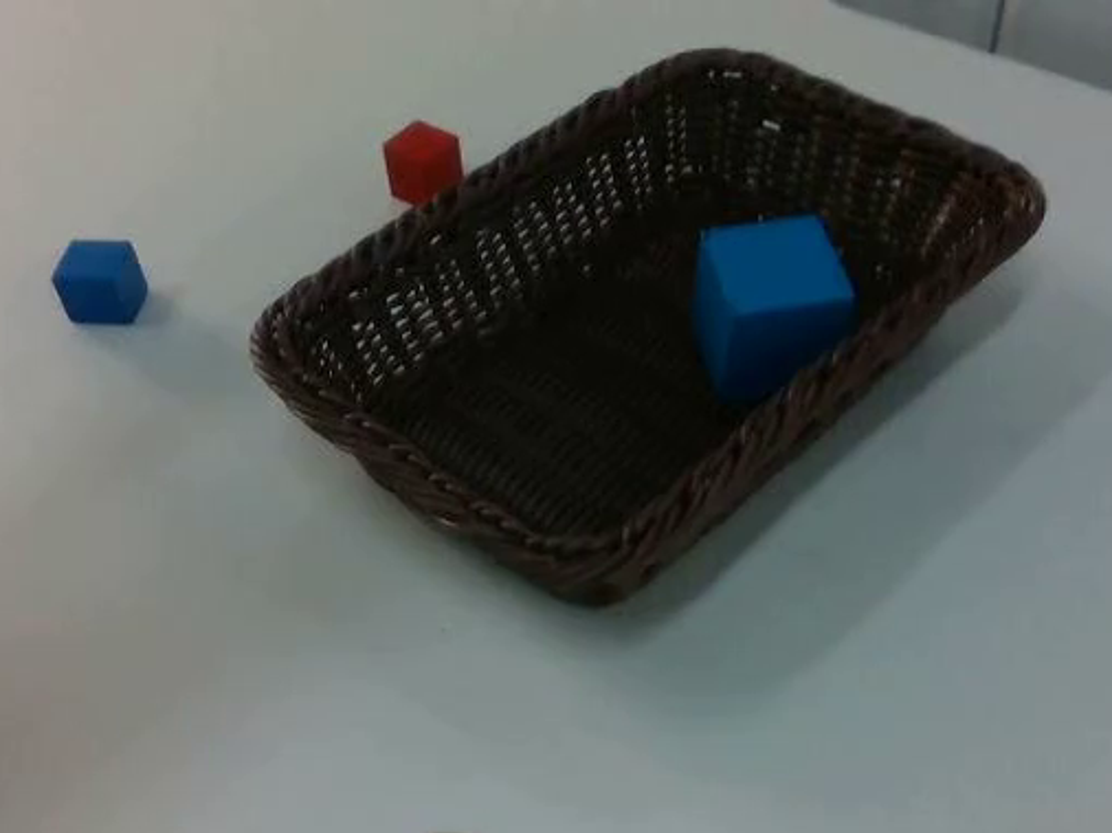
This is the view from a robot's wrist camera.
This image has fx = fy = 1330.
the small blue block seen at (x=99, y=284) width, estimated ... 41 millimetres
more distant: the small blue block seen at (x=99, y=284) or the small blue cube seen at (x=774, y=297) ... the small blue block
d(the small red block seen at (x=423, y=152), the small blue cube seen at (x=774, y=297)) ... 229 millimetres
